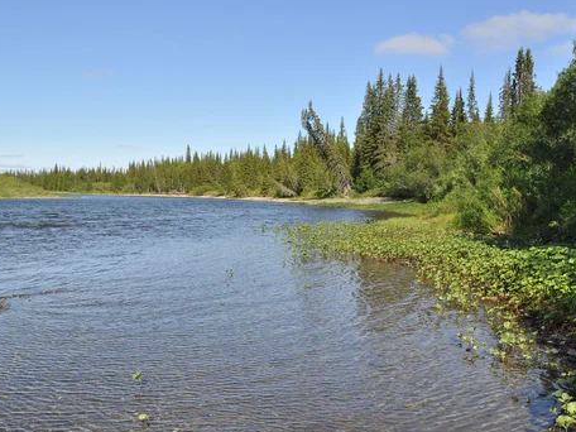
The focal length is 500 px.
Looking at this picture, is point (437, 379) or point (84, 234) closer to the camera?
point (437, 379)

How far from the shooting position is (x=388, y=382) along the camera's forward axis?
8904 millimetres

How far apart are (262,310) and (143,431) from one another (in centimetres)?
746

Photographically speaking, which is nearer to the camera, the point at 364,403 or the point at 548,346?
the point at 364,403

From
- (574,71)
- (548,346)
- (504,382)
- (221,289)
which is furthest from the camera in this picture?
(574,71)

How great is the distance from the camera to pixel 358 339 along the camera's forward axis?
11.5m

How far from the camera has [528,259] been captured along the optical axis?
49.9 feet

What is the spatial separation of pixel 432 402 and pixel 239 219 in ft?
165

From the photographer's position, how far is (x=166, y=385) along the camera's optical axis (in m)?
8.84

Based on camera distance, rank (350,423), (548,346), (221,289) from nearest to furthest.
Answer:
(350,423), (548,346), (221,289)

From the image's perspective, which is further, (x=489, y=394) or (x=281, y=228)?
(x=281, y=228)

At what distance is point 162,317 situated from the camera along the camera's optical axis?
13.5 m

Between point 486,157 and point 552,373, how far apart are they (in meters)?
36.5

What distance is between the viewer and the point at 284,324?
42.4 ft

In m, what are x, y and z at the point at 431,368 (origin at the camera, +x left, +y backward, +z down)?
(-2.74, -9.51, 2.91)

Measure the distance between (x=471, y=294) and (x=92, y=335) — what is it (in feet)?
35.4

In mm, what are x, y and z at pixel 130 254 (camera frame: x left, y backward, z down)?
(8598, -27015, 2113)

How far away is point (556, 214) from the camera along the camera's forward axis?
74.5 feet

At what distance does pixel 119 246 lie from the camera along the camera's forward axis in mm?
30658

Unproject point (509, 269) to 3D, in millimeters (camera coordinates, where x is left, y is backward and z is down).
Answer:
(-6791, -15360, 1652)

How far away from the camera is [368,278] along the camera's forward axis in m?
18.9

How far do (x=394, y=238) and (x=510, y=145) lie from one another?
12531 mm

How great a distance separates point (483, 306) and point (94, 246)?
24.2 m
